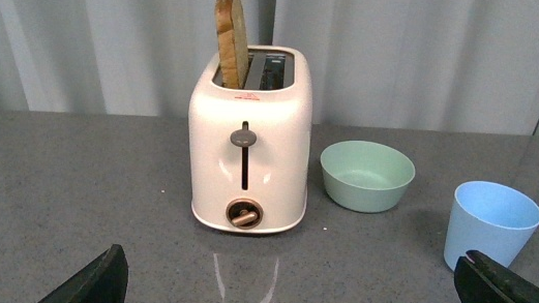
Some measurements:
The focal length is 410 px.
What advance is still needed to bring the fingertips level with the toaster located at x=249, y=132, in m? 0.265m
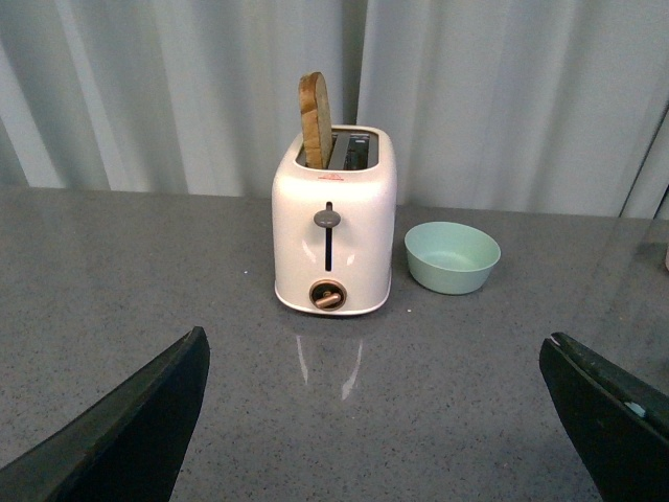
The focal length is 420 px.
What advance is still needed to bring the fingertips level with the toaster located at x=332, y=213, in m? 0.264m
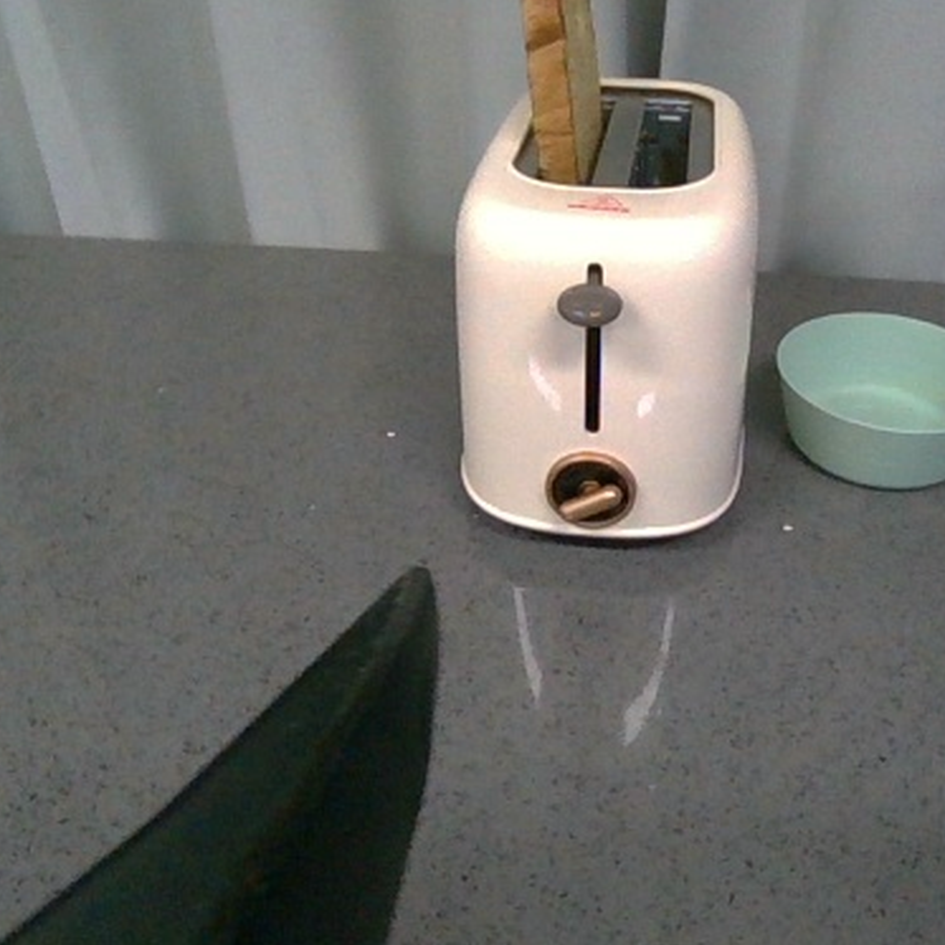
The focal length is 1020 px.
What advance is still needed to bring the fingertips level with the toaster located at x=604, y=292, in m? 0.264m
